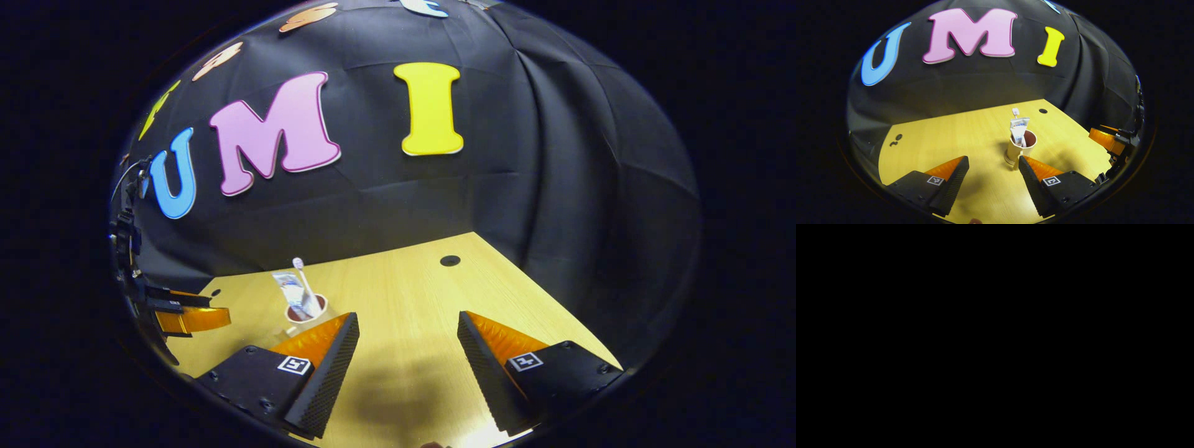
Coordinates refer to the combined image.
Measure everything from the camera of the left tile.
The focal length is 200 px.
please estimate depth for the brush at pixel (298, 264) 11.9 in
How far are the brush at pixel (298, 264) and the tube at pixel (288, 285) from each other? 1.8 in
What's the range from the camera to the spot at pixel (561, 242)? 18.4 in
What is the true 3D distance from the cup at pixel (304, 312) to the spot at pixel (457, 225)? 20.2 in
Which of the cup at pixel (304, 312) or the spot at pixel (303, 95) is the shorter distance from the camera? the cup at pixel (304, 312)
